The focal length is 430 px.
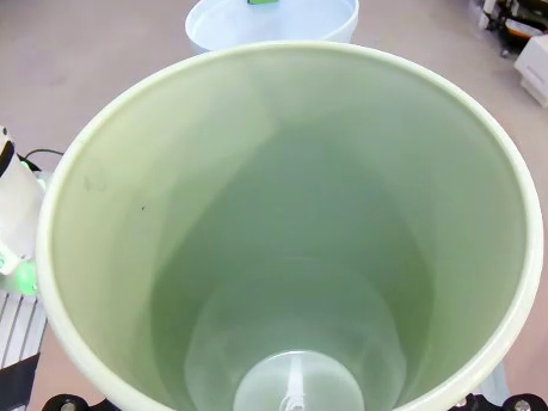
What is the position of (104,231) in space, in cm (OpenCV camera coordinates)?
(-4.3, 0.6, 10.4)

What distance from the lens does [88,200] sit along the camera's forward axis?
0.322ft

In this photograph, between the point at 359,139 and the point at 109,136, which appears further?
the point at 359,139

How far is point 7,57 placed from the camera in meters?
2.267

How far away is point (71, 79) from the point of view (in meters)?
2.083

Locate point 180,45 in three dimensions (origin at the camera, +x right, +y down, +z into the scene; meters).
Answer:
(-0.510, -0.866, 2.217)

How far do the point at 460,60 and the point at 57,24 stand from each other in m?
2.516

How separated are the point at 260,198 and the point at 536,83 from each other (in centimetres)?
233.3

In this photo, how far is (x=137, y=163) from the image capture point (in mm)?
113

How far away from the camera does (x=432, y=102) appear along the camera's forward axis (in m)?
0.103

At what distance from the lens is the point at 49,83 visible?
2.082m

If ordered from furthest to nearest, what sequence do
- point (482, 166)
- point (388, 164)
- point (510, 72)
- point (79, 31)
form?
point (79, 31) > point (510, 72) > point (388, 164) > point (482, 166)

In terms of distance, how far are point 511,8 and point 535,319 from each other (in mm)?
2524

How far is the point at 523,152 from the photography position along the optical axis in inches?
69.91

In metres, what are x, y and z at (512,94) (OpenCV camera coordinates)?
(1.267, -0.596, 2.019)

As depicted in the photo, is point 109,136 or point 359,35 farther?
point 359,35

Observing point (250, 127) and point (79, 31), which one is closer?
point (250, 127)

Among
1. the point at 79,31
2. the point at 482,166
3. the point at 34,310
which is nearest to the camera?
the point at 482,166

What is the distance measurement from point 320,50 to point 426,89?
0.102 ft

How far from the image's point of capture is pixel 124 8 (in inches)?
98.79

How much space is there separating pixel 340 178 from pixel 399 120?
0.097ft

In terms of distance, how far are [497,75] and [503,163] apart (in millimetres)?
2459

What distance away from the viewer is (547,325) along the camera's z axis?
41.2 cm
